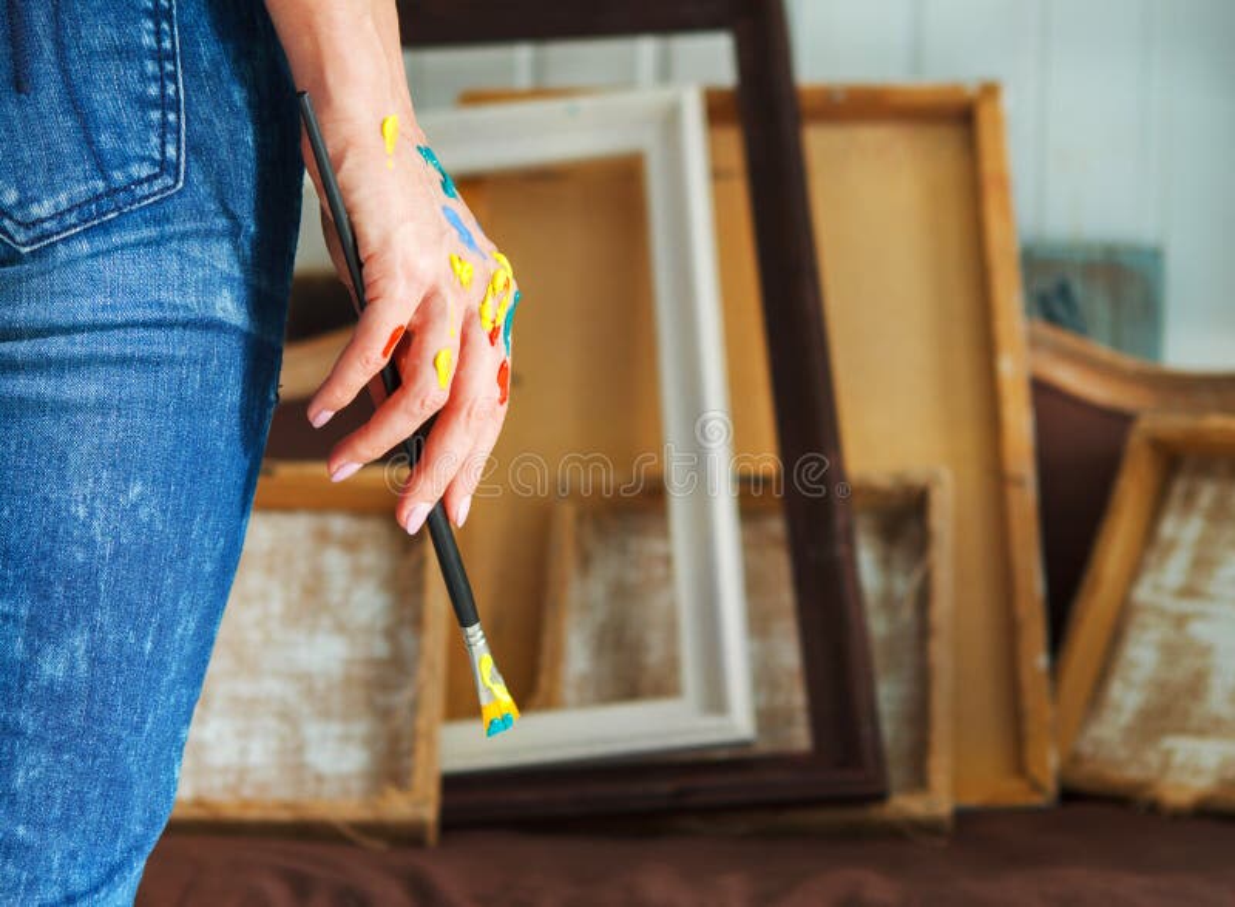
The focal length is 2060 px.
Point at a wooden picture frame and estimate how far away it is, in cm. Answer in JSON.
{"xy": [925, 376], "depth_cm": 174.1}
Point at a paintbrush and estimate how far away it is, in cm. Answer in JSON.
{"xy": [439, 523], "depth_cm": 88.3}
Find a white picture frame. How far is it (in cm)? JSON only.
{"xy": [678, 399], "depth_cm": 164.5}
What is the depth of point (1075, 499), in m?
1.783
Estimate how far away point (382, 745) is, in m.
1.550
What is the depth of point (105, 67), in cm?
79.9
